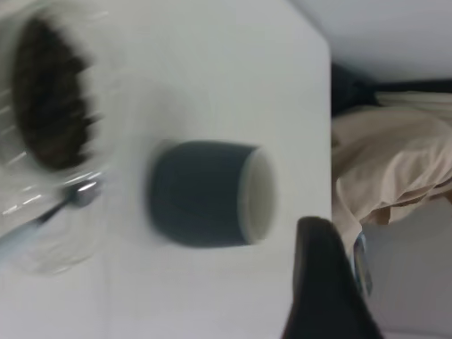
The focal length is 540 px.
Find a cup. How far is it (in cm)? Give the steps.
Location: (210, 187)
Endpoints: (148, 194), (274, 194)
Size in pixels = 274 - 148 = 126 px
Actual size: about 11.1 cm
Depth = focal length * actual size / size in pixels = 540 * 11.1 / 126 = 47.6 cm
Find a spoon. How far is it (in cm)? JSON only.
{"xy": [79, 194], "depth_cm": 38.2}
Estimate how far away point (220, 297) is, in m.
0.579
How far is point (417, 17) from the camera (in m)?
0.874
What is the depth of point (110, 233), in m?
0.417
